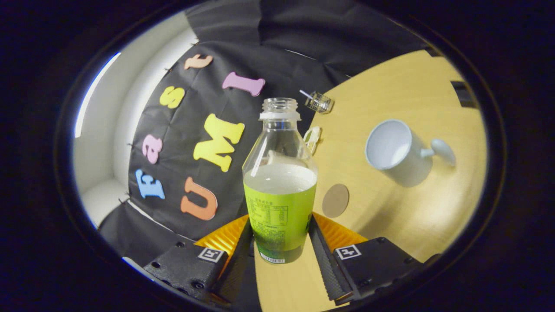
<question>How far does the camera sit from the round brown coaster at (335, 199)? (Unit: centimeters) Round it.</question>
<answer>34</answer>
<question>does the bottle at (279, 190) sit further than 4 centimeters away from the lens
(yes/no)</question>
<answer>Yes</answer>
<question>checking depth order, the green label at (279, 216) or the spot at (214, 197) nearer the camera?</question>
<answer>green label at (279, 216)</answer>
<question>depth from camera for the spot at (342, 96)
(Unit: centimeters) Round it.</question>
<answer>58</answer>
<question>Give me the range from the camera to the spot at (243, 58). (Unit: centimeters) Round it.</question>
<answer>74</answer>
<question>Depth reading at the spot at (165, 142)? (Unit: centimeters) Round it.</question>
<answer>75</answer>
